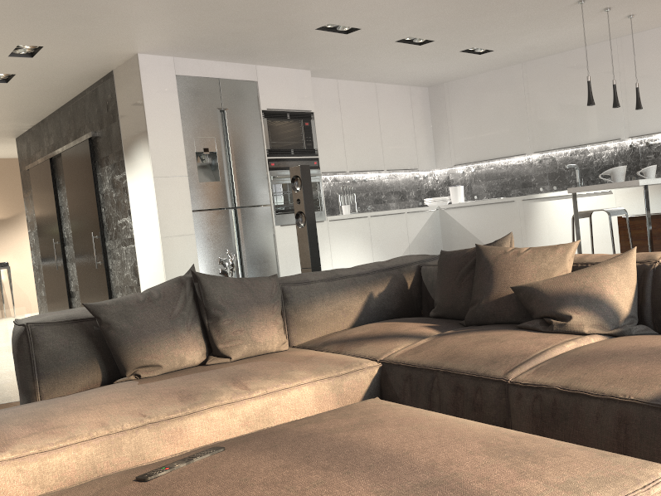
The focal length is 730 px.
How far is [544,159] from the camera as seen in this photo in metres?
8.41

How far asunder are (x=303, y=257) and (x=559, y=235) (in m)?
4.32

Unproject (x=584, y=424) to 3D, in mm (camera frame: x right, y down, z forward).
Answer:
(700, 487, 1962)

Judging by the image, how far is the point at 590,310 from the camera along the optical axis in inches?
100

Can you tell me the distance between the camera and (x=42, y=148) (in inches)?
357

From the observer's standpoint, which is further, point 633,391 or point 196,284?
point 196,284

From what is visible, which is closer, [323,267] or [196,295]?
[196,295]

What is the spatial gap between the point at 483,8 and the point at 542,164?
310cm

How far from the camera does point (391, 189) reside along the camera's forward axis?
9118 millimetres

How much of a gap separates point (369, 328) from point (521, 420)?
121 cm

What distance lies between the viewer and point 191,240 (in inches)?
255

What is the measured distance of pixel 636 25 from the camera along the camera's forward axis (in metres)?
6.80

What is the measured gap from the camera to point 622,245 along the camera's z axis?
23.3ft

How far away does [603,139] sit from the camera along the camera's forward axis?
7518 mm

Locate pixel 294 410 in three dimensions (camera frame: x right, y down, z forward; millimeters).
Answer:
(-125, 566, 2548)

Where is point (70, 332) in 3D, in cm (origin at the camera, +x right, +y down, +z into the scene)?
(-99, 32, 289)

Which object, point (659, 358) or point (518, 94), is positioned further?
point (518, 94)

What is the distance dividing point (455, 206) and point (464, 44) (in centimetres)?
222

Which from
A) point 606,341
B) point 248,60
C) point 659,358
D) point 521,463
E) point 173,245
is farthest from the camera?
point 248,60

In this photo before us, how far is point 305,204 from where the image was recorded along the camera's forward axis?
4124 mm

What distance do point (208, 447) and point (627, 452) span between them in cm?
108

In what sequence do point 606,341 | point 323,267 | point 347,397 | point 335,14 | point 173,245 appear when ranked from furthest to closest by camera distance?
1. point 323,267
2. point 173,245
3. point 335,14
4. point 347,397
5. point 606,341

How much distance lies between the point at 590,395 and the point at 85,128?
6687 mm
